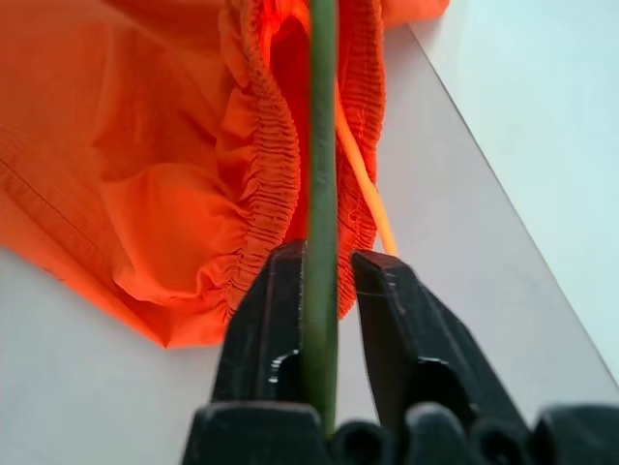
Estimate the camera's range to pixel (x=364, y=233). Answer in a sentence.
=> Along the camera's viewing axis, pixel (x=364, y=233) is 11.9 cm out.
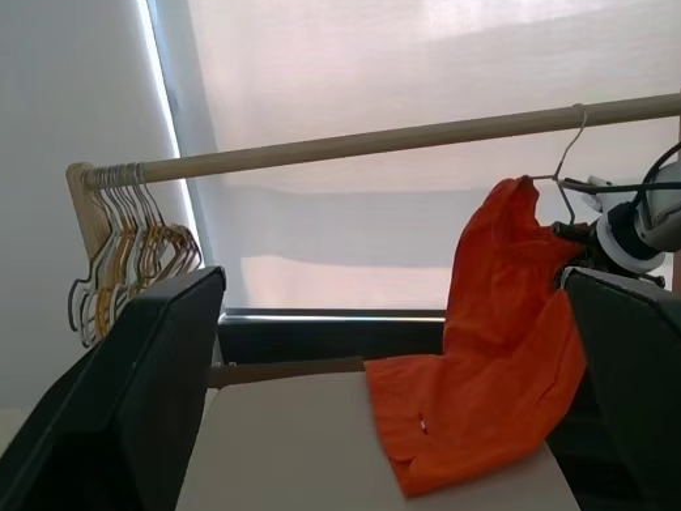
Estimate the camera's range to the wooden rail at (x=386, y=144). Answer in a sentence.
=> Along the camera's viewing axis, the wooden rail at (x=386, y=144) is 73.8 cm out.
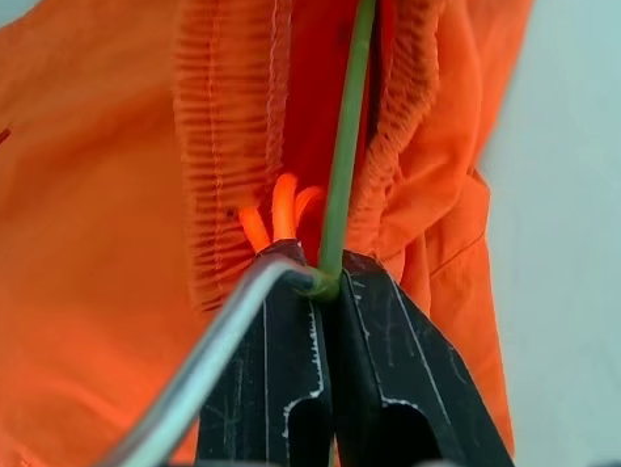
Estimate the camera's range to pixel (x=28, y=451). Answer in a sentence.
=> Along the camera's viewing axis, pixel (x=28, y=451) is 19.6 cm out.
